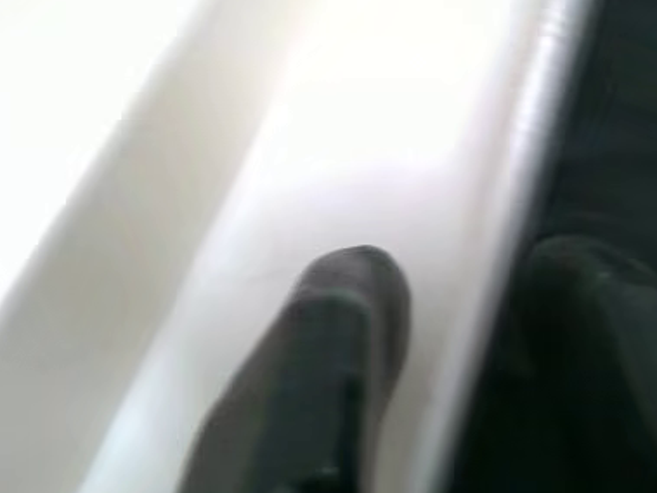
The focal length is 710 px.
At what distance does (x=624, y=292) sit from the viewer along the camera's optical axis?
7.1 centimetres

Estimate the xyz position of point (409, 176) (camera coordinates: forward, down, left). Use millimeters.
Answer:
(133, -13, -16)

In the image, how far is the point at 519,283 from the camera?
0.09m

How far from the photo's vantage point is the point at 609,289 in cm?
7.2

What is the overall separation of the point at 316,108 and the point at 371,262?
0.07 m

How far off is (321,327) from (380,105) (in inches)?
3.19

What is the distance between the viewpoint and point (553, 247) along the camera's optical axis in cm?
8.4

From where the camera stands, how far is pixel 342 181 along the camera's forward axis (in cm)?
13.7

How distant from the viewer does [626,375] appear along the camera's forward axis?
6.5cm

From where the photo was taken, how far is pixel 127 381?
123 millimetres

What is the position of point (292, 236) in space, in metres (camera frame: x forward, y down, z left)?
(0.133, -0.002, 0.006)

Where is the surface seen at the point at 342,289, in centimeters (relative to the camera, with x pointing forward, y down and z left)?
(7.8, 0.5, -0.2)

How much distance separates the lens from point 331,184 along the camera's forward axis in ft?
0.45

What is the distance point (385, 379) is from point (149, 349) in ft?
0.20

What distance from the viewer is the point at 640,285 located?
7.2cm

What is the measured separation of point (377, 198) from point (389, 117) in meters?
0.02
